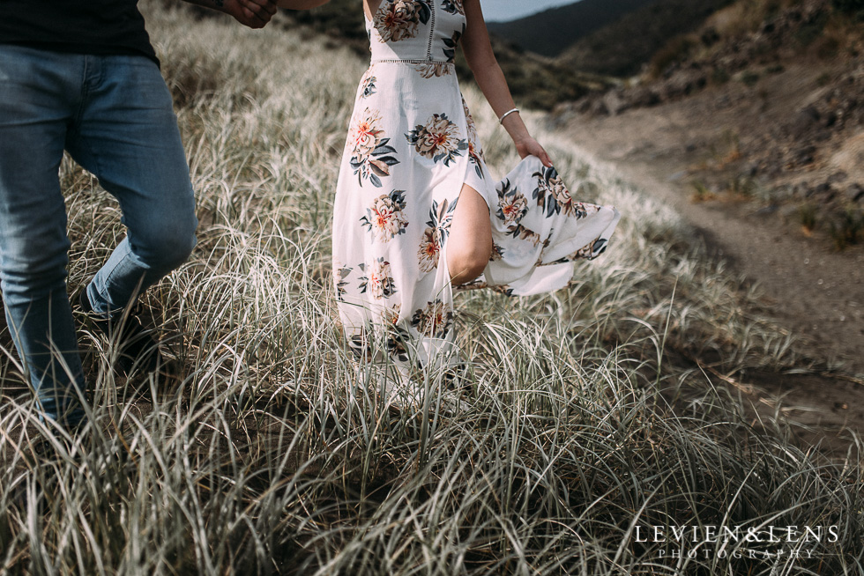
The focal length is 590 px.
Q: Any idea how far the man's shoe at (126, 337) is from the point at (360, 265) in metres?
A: 0.58
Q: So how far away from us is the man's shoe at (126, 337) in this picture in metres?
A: 1.38
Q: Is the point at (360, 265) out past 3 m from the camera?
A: No
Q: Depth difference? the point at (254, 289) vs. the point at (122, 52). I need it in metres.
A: 0.51
